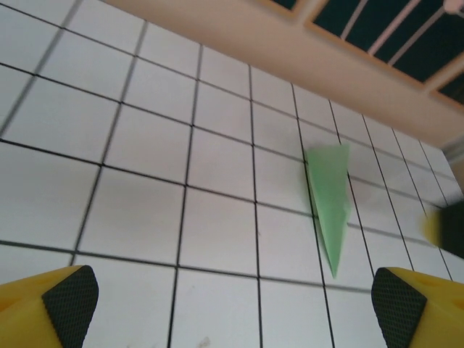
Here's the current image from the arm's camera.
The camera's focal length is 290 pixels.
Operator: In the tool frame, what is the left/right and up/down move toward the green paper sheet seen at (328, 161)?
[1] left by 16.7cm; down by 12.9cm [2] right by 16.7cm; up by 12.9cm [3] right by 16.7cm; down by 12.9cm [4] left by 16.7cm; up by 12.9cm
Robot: 3
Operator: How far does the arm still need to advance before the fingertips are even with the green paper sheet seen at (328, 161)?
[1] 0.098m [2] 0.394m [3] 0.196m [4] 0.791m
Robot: 2
